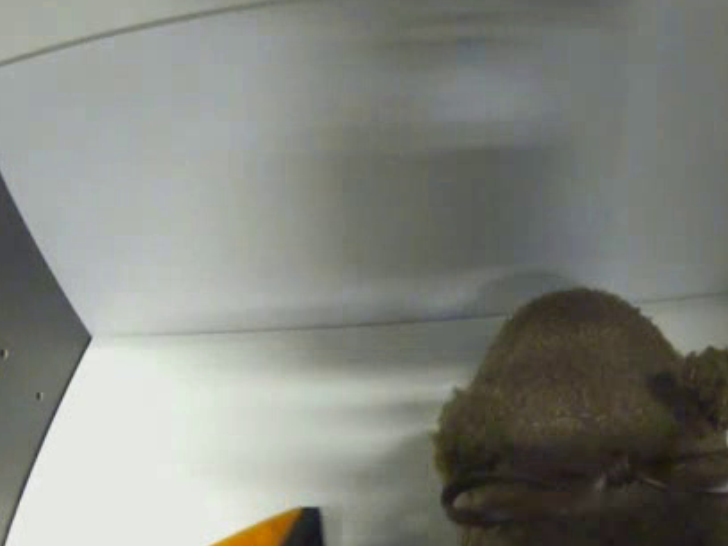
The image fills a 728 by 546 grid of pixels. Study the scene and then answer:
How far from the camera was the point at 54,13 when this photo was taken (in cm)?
16.6

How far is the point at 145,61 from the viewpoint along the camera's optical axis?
18.1 centimetres

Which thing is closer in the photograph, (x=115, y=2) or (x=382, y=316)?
(x=115, y=2)

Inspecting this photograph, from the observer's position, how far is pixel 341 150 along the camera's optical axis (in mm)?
202

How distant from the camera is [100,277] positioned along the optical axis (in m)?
0.249

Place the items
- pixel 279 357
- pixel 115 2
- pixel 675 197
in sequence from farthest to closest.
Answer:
1. pixel 279 357
2. pixel 675 197
3. pixel 115 2

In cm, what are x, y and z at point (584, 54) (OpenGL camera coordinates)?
(7.1, 8.4, -17.2)

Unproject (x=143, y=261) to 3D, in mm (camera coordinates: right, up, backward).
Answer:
(-96, 6, -241)

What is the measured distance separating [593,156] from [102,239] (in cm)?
20.2

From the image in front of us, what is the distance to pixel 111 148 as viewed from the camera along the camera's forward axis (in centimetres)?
20.4

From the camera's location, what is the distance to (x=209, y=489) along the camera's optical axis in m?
0.200

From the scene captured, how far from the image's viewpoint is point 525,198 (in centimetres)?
21.2

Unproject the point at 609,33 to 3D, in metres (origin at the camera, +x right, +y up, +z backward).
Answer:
(0.078, 0.092, -0.165)

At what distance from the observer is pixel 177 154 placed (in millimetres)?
205

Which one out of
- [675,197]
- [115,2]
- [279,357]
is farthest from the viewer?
[279,357]

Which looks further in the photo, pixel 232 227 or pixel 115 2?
pixel 232 227

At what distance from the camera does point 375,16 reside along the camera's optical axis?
0.169 m

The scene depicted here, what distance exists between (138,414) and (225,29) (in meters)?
0.179

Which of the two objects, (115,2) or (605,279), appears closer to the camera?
(115,2)

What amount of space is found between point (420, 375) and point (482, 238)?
0.224 feet

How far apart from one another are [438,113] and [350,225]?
0.200ft

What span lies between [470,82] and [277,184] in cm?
8.1

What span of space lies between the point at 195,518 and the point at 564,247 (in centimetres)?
18.7
